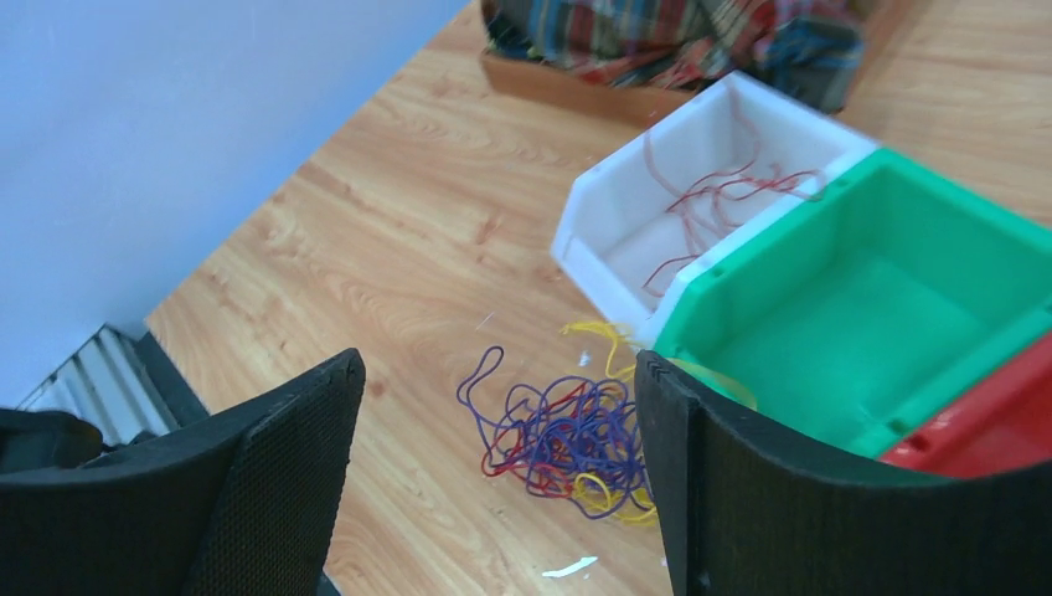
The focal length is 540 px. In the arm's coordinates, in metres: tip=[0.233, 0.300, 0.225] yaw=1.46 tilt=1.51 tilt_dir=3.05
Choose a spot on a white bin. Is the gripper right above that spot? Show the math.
White bin: pixel (619, 236)
Going straight down, the gripper lands at: (632, 534)
Gap right in the image ≈ 0.018 m (measured parallel to the ground, though from here the point appears left of the landing spot)
Gap up in the image ≈ 0.216 m
Image right, in the arm's axes = (cos(yaw), sin(yaw)) = (cos(1.46), sin(1.46)) = (0.111, 0.994)
Image up, in the arm's axes = (-sin(yaw), cos(yaw)) = (-0.994, 0.111)
Move = gap right · image right + gap up · image up = 0.018 · (0.111, 0.994) + 0.216 · (-0.994, 0.111) = (-0.213, 0.042) m
New position = tip + move = (0.233, 0.300) + (-0.213, 0.042) = (0.020, 0.342) m
Distance to move = √((-0.213)² + 0.042²) = 0.217 m
Lined up (within 0.02 m)? 0.217 ≥ 0.02, so no
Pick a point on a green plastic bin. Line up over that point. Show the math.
Green plastic bin: pixel (882, 297)
Going straight down, the gripper lands at: (632, 534)
Gap right in the image ≈ 0.175 m
Gap up in the image ≈ 0.124 m
Image right, in the arm's axes = (cos(yaw), sin(yaw)) = (cos(1.46), sin(1.46)) = (0.111, 0.994)
Image up, in the arm's axes = (-sin(yaw), cos(yaw)) = (-0.994, 0.111)
Move = gap right · image right + gap up · image up = 0.175 · (0.111, 0.994) + 0.124 · (-0.994, 0.111) = (-0.104, 0.188) m
New position = tip + move = (0.233, 0.300) + (-0.104, 0.188) = (0.129, 0.488) m
Distance to move = √((-0.104)² + 0.188²) = 0.215 m
Lined up to begin with (within 0.02 m)? 0.215 ≥ 0.02, so no
